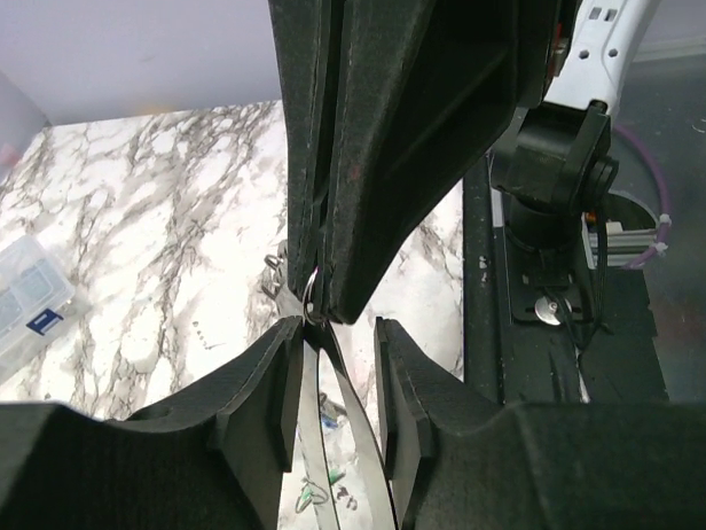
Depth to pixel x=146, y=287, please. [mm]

~515 mm

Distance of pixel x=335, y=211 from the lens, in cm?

~10.2 cm

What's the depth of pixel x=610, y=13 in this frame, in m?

~0.309 m

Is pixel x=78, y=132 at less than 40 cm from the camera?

no

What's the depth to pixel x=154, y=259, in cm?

~53.7 cm

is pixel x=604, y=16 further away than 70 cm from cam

no

